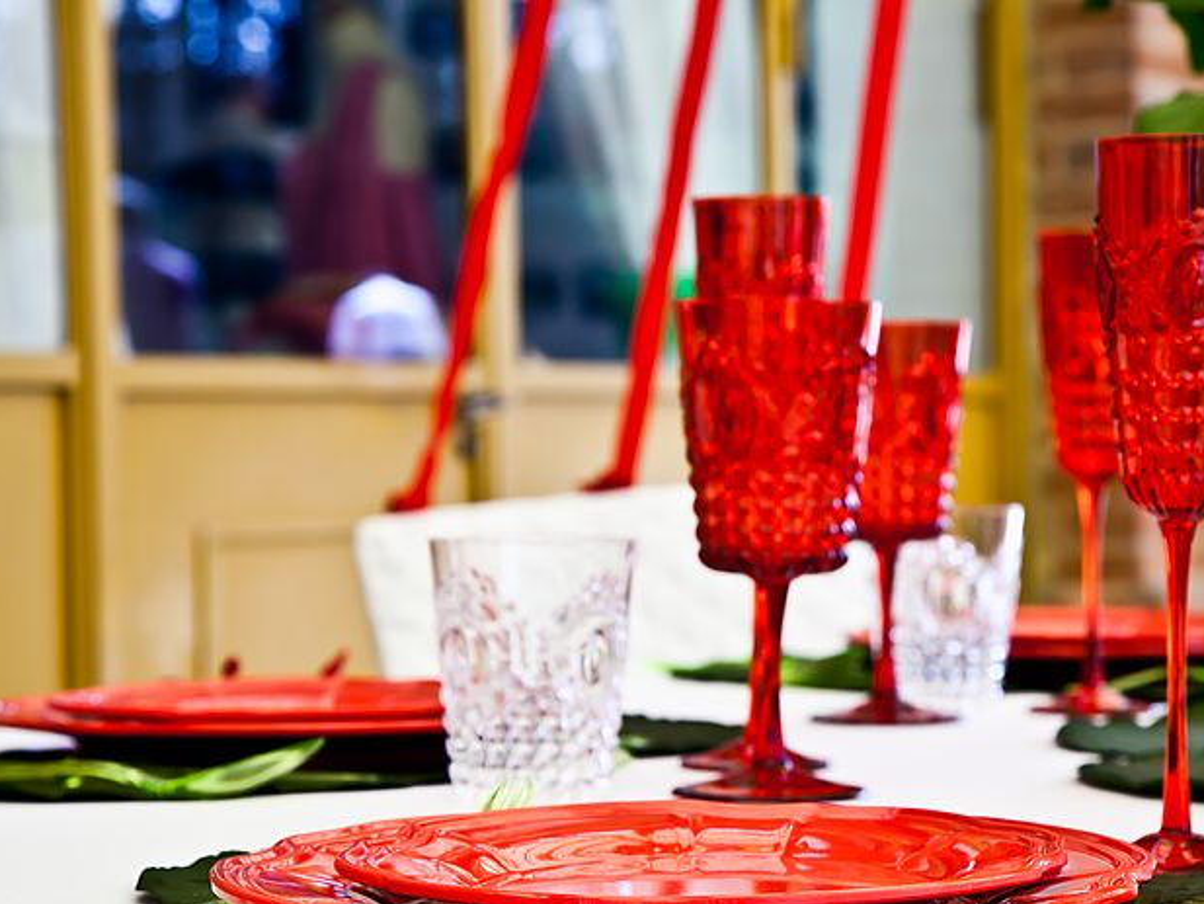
Estimate the camera's range to the tall red champagne flute seen at (1185, 375).
1) 2.81 meters
2) 1.41 meters
Answer:
2
Checking: how far is the stacked red plate seen at (687, 885) from my camera right now?
1) 0.32 meters
2) 1.26 meters
3) 0.63 meters
Answer:
2
